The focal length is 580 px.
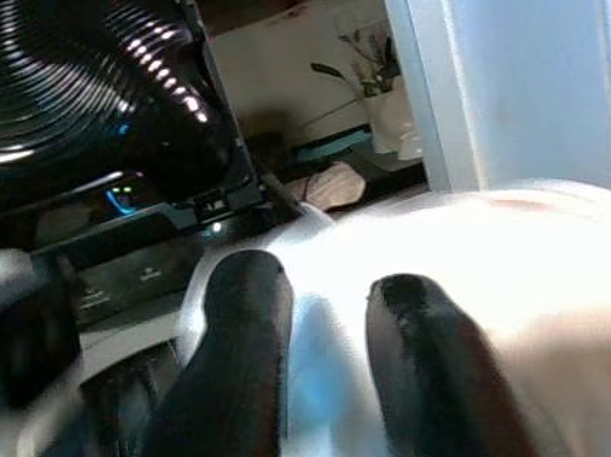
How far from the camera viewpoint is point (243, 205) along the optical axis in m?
0.811

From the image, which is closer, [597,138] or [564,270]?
[564,270]

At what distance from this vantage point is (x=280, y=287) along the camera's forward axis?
90mm

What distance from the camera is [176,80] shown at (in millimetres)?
717

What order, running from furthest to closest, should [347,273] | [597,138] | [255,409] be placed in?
[597,138], [347,273], [255,409]

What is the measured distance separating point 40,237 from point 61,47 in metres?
0.272

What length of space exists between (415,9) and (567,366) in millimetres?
289

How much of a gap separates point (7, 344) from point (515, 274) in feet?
0.452

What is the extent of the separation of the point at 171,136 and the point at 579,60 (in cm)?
57.1

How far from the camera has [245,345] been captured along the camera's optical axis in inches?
2.77

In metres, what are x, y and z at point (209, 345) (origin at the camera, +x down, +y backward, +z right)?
(0.015, -0.070, -0.012)

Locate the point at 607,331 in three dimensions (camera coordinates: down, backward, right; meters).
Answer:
(0.022, -0.120, 0.063)

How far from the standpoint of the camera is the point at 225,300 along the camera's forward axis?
8.2cm

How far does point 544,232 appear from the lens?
14.1cm

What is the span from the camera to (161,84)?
714 millimetres

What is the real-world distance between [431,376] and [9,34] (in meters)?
0.774

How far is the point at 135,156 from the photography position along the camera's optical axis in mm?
737

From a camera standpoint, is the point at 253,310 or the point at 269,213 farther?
the point at 269,213

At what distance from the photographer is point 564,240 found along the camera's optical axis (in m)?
0.138

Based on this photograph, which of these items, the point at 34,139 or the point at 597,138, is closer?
the point at 597,138

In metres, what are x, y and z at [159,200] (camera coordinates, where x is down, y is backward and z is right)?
(-0.039, -0.789, -0.205)

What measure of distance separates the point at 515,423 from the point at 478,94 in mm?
308

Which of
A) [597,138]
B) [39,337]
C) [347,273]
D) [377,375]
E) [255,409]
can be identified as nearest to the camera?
[255,409]
